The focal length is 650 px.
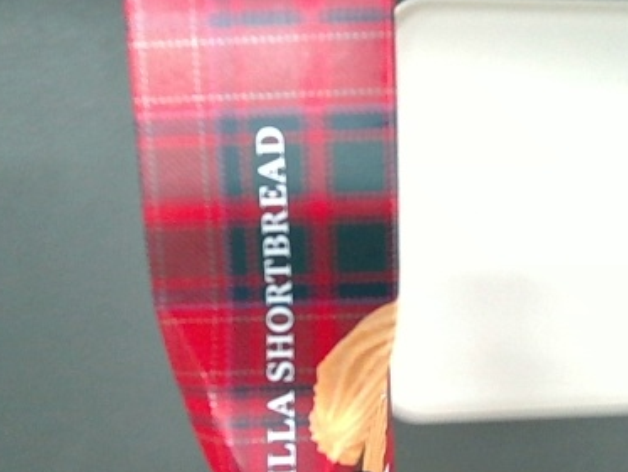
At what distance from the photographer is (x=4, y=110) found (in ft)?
1.32

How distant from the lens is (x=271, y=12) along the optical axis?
9.8 centimetres

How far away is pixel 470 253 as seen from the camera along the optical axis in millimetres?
419

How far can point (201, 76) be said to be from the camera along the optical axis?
0.10 meters

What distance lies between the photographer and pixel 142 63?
10.0cm

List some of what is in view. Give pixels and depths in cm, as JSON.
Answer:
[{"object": "box", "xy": [268, 248], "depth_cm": 10.0}]

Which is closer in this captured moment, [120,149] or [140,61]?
[140,61]

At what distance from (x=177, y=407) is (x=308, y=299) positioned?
0.35 metres

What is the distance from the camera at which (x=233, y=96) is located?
0.324 feet

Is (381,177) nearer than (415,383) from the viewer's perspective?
Yes

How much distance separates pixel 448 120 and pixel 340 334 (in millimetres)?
331

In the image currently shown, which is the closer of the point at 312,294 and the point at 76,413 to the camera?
the point at 312,294

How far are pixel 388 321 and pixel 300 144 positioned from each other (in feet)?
0.10

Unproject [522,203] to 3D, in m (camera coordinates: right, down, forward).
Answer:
(0.135, -0.021, 0.416)

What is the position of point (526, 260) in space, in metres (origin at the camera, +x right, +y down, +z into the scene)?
(0.139, 0.016, 0.420)

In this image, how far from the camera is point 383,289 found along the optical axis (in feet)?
0.33

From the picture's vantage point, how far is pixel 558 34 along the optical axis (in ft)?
1.33

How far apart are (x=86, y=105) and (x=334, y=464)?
1.158ft
